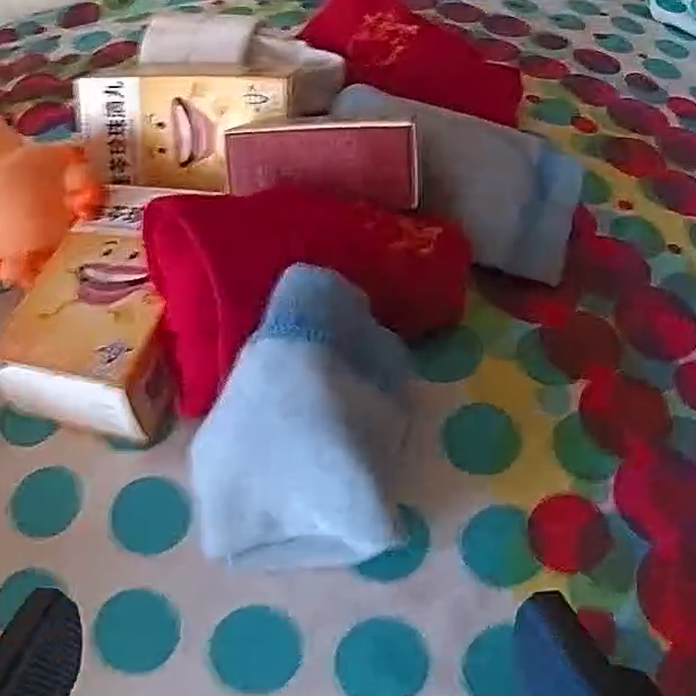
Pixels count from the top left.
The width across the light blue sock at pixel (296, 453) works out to 5 cm.
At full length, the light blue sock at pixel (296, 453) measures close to 8 cm.
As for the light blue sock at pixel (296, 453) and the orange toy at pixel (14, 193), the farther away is the orange toy.
